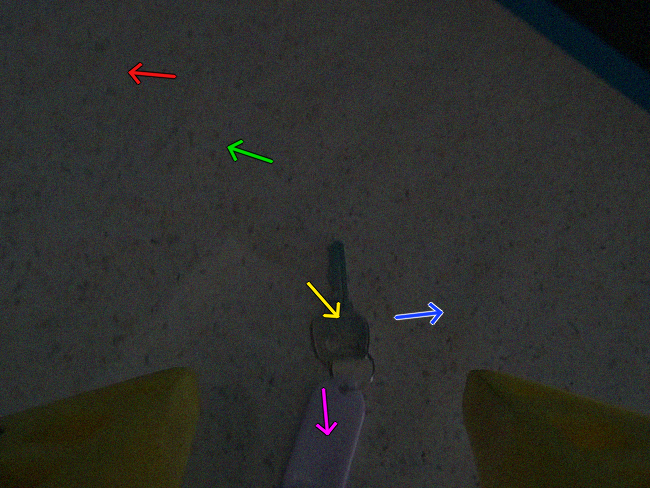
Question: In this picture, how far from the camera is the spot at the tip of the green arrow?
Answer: 18.6 cm

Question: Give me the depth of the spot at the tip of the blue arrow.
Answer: 18.0 cm

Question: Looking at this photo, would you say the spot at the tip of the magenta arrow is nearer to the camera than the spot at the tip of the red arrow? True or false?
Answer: True

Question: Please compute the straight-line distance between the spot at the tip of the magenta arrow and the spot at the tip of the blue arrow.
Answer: 7.3 cm

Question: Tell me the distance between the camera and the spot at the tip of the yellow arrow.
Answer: 16.5 cm

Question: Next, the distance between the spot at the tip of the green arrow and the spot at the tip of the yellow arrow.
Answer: 9.3 cm

